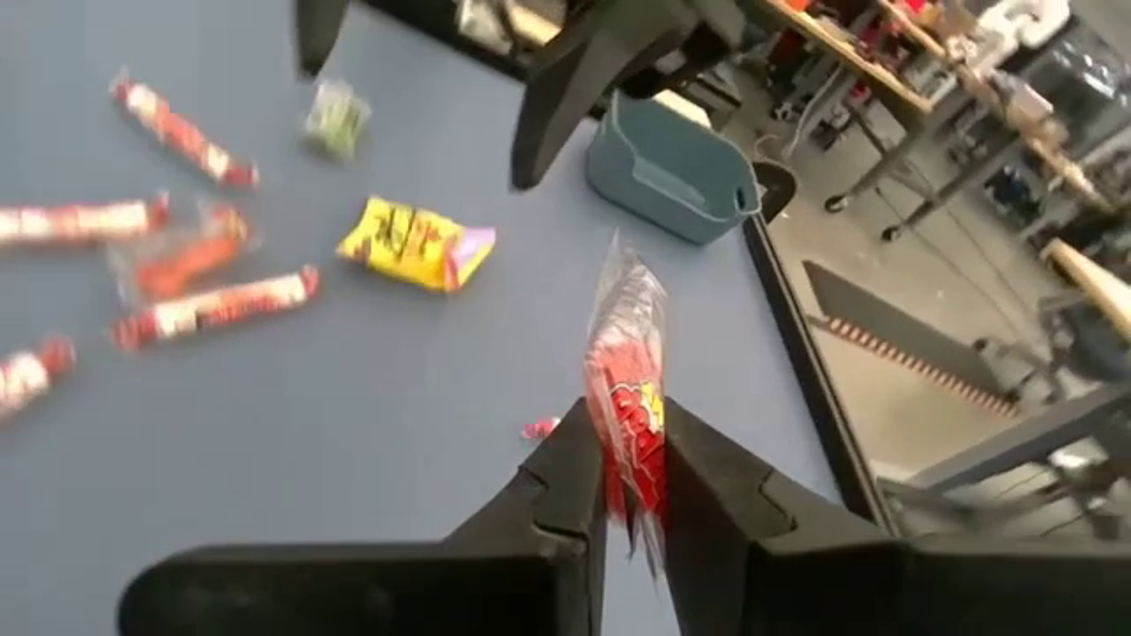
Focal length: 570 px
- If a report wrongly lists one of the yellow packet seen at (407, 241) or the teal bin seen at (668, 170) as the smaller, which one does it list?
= the teal bin
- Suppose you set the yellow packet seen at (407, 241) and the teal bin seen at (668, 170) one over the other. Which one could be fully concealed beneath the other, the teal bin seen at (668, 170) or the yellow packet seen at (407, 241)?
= the yellow packet
